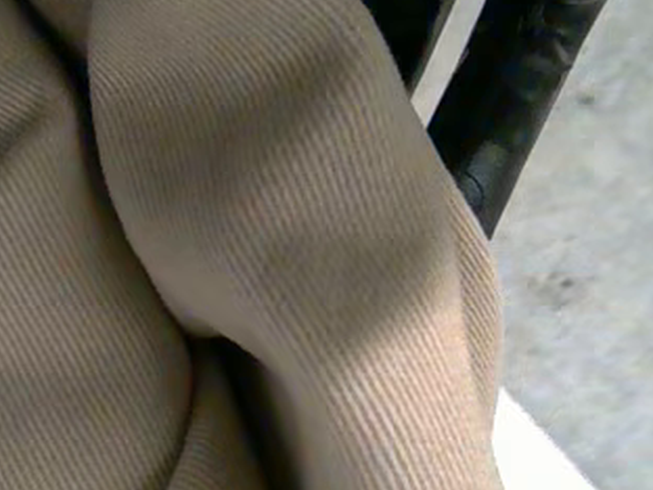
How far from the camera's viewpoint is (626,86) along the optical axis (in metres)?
0.557

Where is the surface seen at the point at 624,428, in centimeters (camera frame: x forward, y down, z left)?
(55.2, 11.6, -18.5)

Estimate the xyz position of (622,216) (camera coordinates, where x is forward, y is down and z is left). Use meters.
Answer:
(0.556, -0.017, -0.183)

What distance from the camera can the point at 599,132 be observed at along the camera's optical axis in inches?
22.12

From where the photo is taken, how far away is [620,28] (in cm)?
55.9

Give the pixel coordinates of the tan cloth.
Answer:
(212, 292)

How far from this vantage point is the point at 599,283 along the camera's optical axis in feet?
1.836

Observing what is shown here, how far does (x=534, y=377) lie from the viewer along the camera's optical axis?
571mm

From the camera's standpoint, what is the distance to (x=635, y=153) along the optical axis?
555mm

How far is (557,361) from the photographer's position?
56.6 cm

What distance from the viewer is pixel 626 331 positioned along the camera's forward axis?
0.553 m
